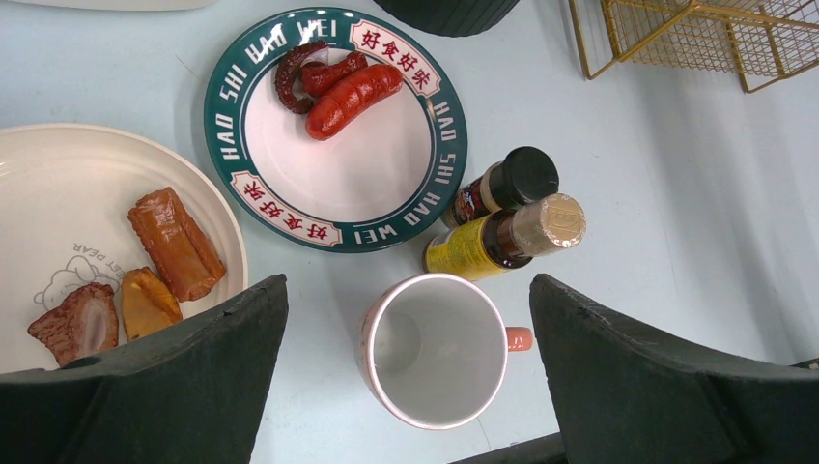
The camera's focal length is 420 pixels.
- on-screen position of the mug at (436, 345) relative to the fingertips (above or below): below
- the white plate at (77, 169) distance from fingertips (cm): 25.1
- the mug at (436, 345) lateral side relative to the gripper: right
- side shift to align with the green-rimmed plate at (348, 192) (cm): left 4.8
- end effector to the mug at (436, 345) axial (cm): 4.7
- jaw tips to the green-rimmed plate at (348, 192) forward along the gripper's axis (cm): 15.1
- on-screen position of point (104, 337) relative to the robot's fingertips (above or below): below
